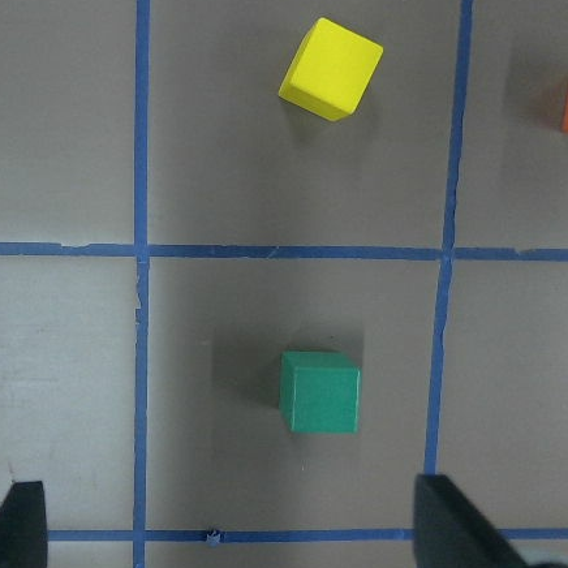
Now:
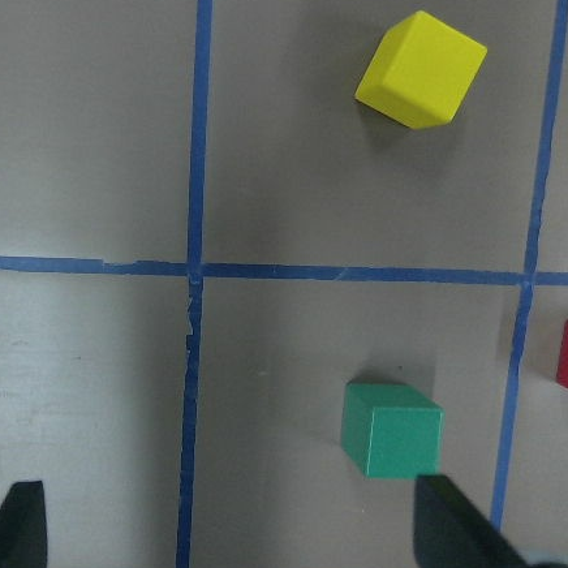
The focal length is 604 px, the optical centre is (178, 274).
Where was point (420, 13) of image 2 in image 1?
[321, 20]
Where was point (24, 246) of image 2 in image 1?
out of view
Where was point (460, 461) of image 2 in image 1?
[392, 423]
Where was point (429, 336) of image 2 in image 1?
[357, 308]
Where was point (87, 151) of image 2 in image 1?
[45, 149]
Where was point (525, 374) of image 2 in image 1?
[449, 341]
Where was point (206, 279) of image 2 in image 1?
[152, 259]
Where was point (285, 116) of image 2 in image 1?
[217, 114]
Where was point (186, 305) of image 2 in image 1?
[135, 282]
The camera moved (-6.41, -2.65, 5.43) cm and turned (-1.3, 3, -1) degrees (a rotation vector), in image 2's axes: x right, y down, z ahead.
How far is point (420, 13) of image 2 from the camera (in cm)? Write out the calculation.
In image 1: (321, 20)
Lens distortion: small
With the camera's turn undone = (321, 20) rotated by (1.3, -3, 1) degrees = (294, 9)
Shift in x = 294 - 420 = -126 px
Pixels from centre = 294 - 178 = 116 px
Depth = (focal length * move right - pixels from centre * move ahead) / shift = (604 * (-6.41) - 116 * 5.43) / (-126) = (-3871.64 - 629.88) / (-126) = -4501.52 / (-126) = 35.7 cm
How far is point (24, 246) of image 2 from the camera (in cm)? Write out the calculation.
In image 1: out of view, so can't triangulate
Depth ~ 40.3 cm
